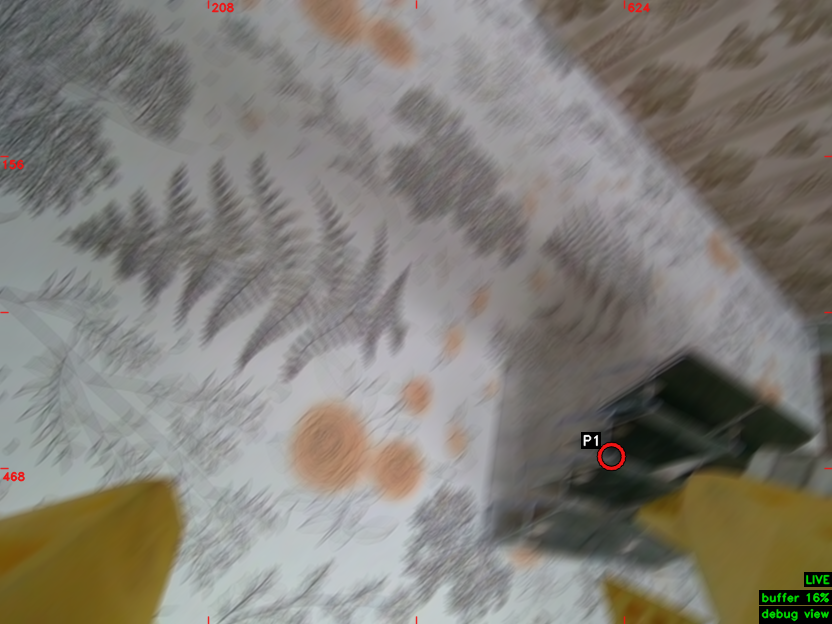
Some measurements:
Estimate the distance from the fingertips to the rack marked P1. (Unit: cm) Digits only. 20.0
